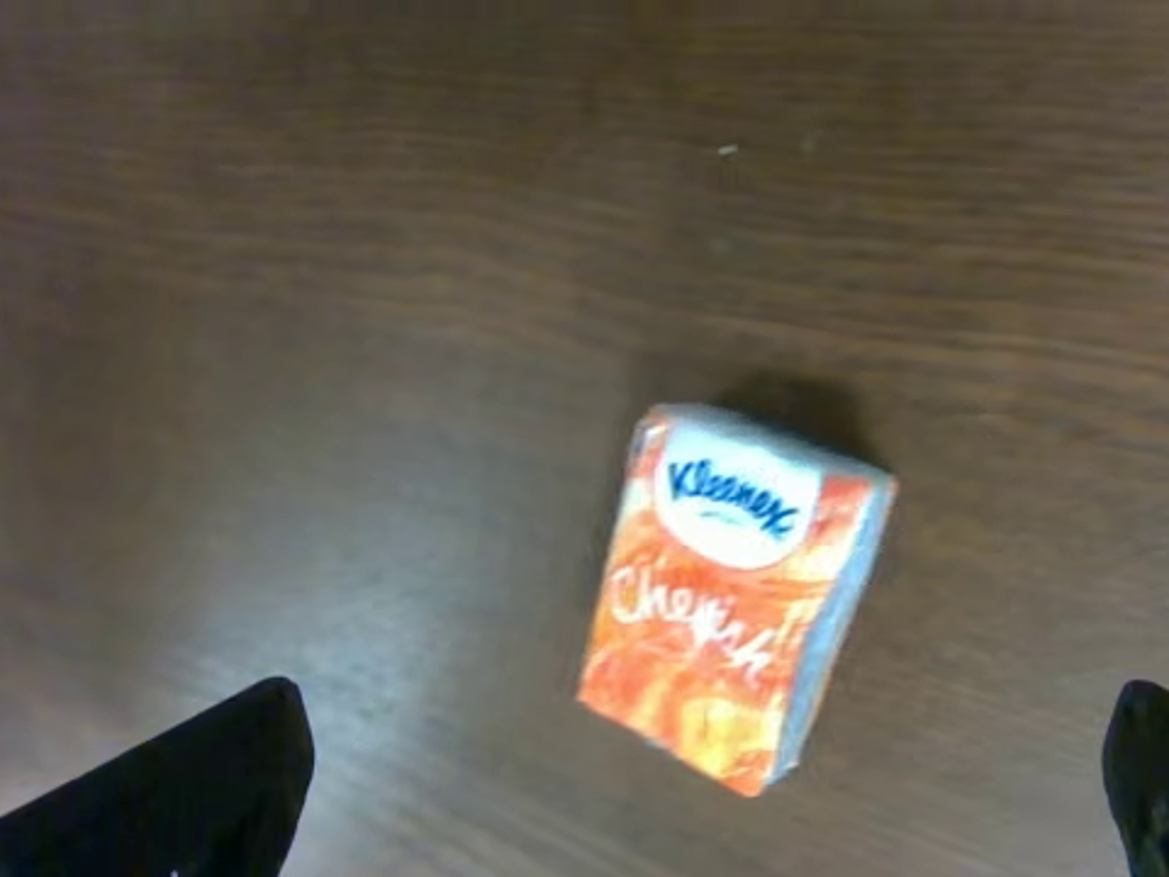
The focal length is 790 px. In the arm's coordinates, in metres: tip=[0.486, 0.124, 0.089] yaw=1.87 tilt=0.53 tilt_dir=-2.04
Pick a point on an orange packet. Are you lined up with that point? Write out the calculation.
Orange packet: at (748, 512)
Going straight down, the gripper lands at: (833, 589)
Error right in the image ≈ -0.016 m
Error up in the image ≈ 0.014 m
Image right, in the arm's axes = (cos(yaw), sin(yaw)) = (cos(1.87), sin(1.87)) = (-0.295, 0.956)
Image up, in the arm's axes = (-sin(yaw), cos(yaw)) = (-0.956, -0.295)
Move = error right · image right + error up · image up = -0.016 · (-0.295, 0.956) + 0.014 · (-0.956, -0.295) = (-0.009, -0.019) m
New position = tip + move = (0.486, 0.124) + (-0.009, -0.019) = (0.477, 0.105) m
Distance to move = √((-0.009)² + (-0.019)²) = 0.021 m
Lined up (within 0.02 m)? 0.021 ≥ 0.02, so no
